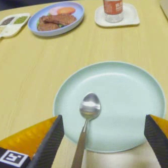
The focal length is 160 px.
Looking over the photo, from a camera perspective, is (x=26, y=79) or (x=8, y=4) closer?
(x=26, y=79)

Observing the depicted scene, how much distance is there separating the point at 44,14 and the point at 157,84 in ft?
1.636

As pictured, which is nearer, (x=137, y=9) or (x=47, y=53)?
(x=47, y=53)

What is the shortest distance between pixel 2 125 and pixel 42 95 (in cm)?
12.8

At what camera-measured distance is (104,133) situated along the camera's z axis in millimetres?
277

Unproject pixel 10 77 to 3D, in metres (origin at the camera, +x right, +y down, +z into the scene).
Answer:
(-0.196, -0.010, 0.408)

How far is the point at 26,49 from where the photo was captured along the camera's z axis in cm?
47.1

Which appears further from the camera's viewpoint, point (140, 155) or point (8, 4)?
point (8, 4)

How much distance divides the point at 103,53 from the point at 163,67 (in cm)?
15.7

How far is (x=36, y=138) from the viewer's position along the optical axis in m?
0.114

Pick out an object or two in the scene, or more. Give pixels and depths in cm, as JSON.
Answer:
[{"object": "spoon", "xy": [90, 106], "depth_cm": 30.8}, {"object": "pale green plate", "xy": [131, 90], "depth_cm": 31.7}, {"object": "small divided dish", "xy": [9, 25], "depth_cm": 56.0}, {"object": "white coaster", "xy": [129, 19], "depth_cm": 47.2}]

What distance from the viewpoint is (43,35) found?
476 mm

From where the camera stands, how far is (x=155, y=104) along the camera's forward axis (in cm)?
28.5

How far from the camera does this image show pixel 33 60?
1.431 feet

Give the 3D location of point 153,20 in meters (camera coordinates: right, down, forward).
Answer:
(0.224, -0.229, 0.454)

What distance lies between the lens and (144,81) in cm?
31.3

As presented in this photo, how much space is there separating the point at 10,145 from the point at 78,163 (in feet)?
0.474

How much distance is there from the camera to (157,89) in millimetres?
289
